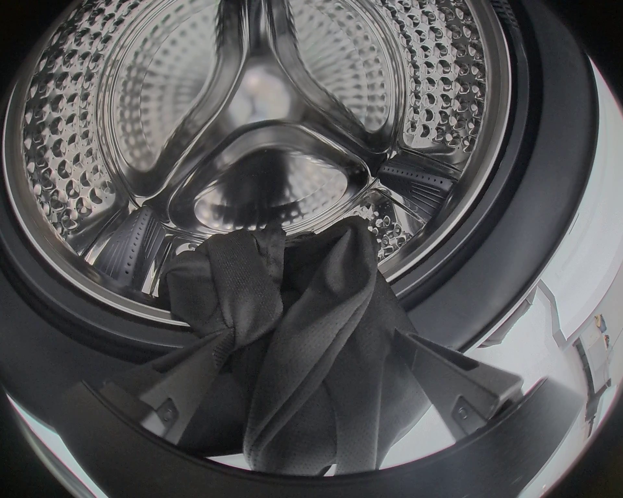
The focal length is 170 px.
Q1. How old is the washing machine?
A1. I can't tell the machine's age from the photo.

Q2. Say the depth of the spot at (x=422, y=302).
A2. 0.109 meters

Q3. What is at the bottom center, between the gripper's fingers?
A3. A dark piece of fabric

Q4. Along the viewing direction, how far away is the steel drum located at (x=259, y=129)?
A4. 0.198 meters

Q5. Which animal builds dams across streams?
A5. Beavers build dams across streams using branches and mud.

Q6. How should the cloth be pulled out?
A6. Grip a thick fold firmly and pull it slowly toward you, making sure it doesn't snag on the rim.

